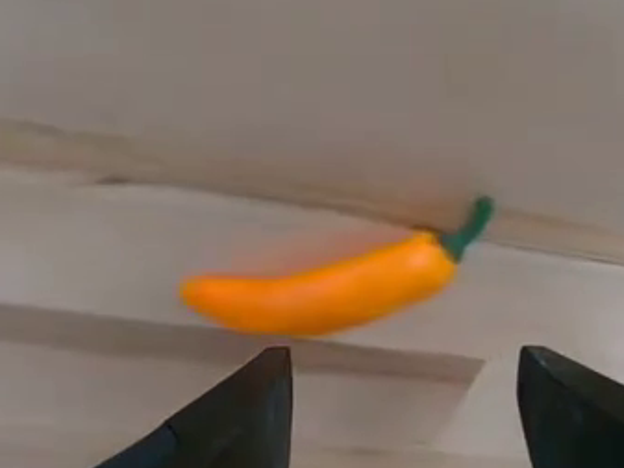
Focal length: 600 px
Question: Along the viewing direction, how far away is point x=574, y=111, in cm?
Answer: 10.0 centimetres

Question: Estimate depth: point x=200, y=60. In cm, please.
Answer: 9.3 centimetres

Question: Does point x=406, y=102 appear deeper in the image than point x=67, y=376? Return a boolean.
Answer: false

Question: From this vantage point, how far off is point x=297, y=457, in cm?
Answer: 16.9 centimetres

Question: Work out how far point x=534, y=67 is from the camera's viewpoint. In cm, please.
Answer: 9.5 centimetres

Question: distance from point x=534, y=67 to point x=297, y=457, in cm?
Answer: 12.3 centimetres

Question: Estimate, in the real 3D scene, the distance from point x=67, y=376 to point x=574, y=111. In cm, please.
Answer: 12.1 centimetres

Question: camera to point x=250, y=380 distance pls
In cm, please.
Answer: 8.9 centimetres

